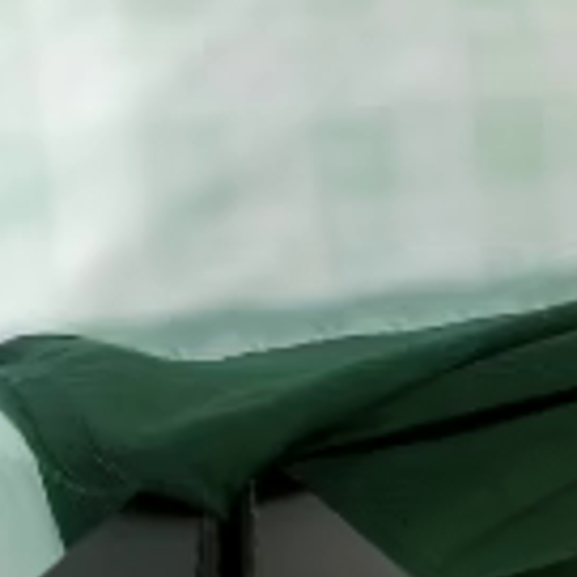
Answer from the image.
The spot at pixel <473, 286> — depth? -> roughly 17.6 in
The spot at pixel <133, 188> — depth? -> roughly 16.5 in
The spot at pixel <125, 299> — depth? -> roughly 16.4 in
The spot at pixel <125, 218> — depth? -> roughly 16.4 in
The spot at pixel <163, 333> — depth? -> roughly 16.5 in
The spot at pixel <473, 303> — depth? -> roughly 17.7 in
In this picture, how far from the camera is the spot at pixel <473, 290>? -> roughly 17.6 in
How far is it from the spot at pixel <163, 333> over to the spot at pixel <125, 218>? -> roughly 2.0 in
